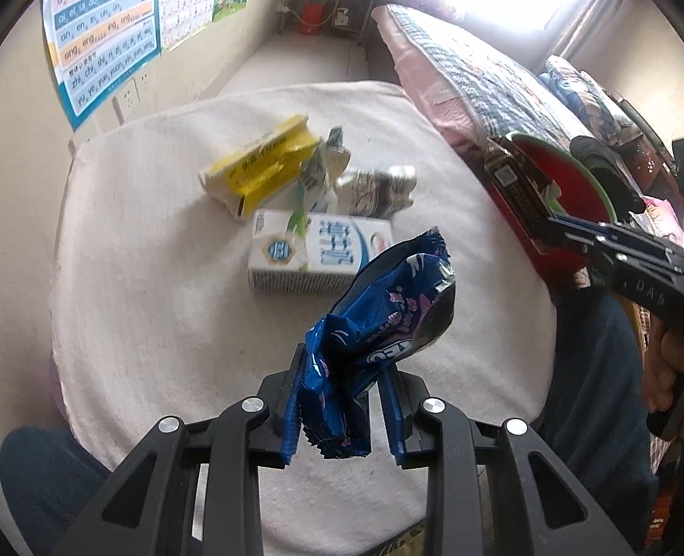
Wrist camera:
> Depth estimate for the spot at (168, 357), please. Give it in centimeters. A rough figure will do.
18 cm
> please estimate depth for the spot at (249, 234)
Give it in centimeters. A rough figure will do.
24 cm
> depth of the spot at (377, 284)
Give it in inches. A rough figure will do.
4 in
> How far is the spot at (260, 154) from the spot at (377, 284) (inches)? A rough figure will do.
8 in
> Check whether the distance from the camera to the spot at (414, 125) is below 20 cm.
no
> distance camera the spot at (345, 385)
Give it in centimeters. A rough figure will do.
10 cm
